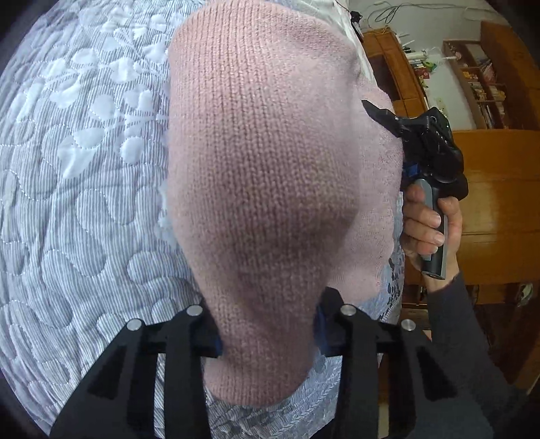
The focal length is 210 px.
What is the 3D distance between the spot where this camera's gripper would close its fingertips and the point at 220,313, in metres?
0.055

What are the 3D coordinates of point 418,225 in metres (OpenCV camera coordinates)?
(0.181, 0.004, 0.209)

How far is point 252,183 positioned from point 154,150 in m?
0.069

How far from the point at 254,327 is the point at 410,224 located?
0.767 ft

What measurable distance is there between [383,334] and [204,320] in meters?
0.077

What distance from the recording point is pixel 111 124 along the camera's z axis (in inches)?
2.95

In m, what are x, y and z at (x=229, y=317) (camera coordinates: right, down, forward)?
(-0.017, 0.039, 0.079)

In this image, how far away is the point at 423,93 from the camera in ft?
3.682

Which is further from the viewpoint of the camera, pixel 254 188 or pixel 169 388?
pixel 254 188

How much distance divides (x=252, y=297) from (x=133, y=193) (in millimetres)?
78

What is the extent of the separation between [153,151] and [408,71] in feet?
6.679

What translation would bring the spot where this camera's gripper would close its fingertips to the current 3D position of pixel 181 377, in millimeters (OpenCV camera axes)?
(-27, 13, -84)

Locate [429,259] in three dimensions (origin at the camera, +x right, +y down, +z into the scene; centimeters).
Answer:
(20.4, 4.8, 20.9)

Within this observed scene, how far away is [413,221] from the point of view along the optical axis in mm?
218

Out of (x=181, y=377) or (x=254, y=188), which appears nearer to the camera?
(x=181, y=377)

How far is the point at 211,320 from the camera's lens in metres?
0.081

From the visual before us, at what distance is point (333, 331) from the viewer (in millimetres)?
75

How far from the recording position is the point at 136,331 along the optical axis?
6.3 cm

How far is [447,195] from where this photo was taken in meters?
0.196

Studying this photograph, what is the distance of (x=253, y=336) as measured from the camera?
3.06 inches

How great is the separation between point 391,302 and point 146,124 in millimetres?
525

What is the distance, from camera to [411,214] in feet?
0.714
